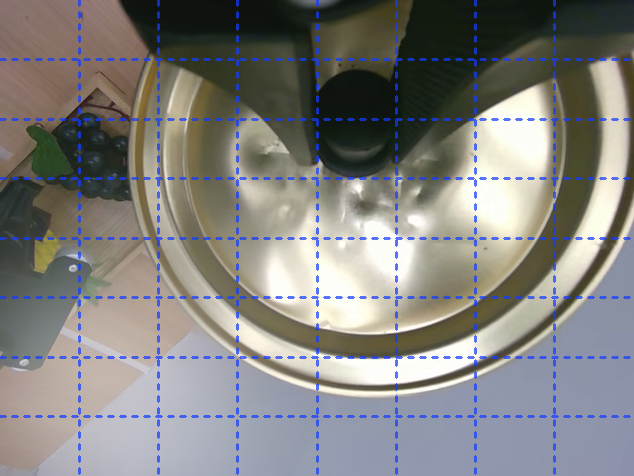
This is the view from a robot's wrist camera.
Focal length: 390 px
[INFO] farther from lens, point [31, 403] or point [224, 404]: point [31, 403]
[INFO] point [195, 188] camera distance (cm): 17.0
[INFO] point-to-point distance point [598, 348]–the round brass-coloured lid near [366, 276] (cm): 19.2
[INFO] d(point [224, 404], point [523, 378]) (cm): 31.9
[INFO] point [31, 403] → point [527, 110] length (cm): 70.1
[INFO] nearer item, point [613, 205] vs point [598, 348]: point [613, 205]
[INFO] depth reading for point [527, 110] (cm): 15.1
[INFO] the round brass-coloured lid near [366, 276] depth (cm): 16.4
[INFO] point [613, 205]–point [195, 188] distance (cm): 16.6
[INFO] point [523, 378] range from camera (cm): 26.5
